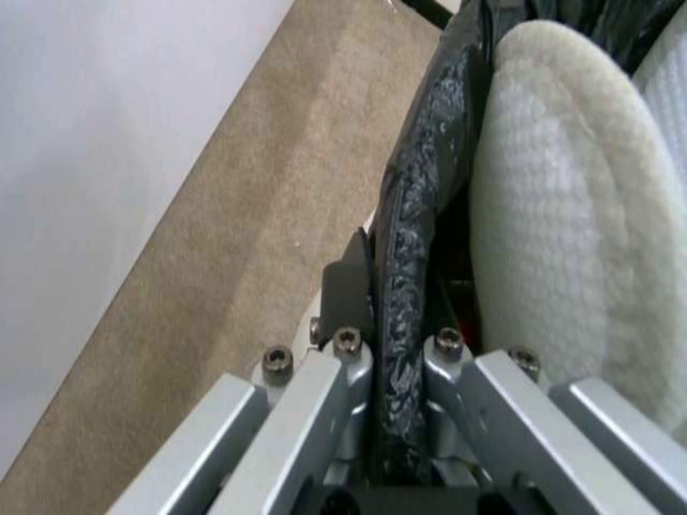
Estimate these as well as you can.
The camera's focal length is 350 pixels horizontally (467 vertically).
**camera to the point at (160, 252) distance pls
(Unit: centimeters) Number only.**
53.3

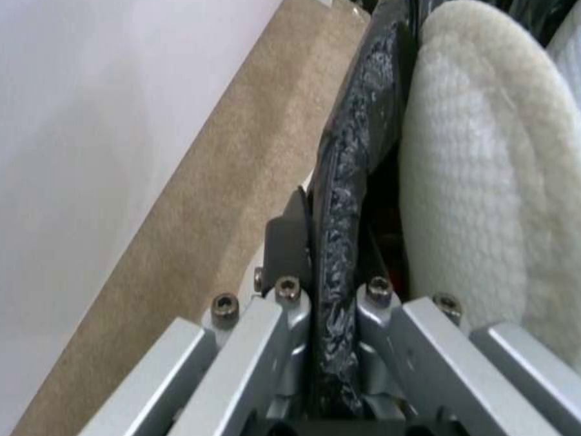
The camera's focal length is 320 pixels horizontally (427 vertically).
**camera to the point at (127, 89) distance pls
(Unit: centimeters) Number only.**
34.4

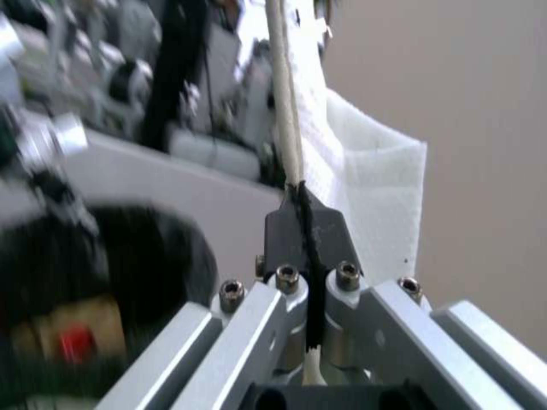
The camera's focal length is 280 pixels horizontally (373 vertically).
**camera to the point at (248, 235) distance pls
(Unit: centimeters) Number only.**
105.2

